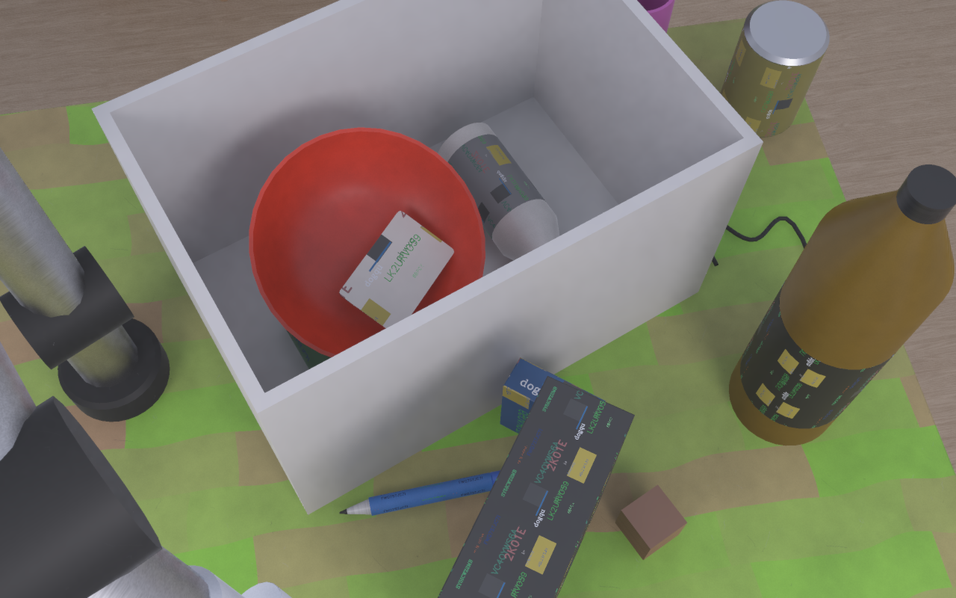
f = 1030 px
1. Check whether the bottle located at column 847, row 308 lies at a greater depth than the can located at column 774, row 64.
no
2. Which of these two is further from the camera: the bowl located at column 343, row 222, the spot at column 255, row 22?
the spot at column 255, row 22
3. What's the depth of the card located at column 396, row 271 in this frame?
785 millimeters
